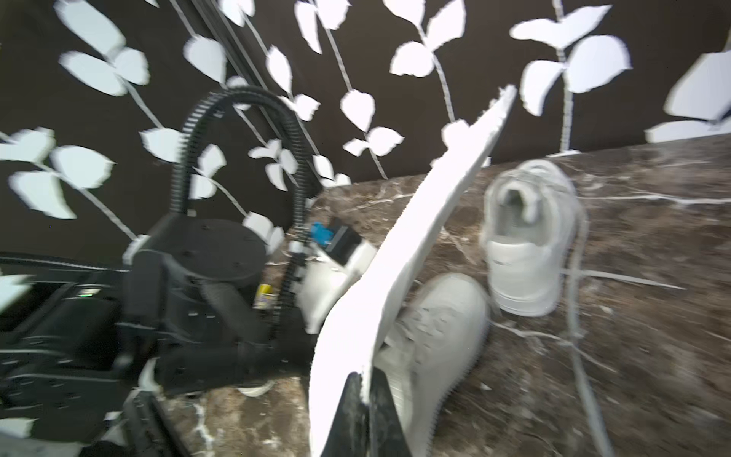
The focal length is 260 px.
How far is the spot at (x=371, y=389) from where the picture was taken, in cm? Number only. 8.0
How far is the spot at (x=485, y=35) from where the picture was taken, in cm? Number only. 45.4
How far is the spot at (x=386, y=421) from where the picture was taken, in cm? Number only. 6.8
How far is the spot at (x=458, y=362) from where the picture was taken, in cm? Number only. 28.7
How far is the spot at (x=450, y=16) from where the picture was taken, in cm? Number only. 46.1
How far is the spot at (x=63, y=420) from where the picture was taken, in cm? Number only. 15.7
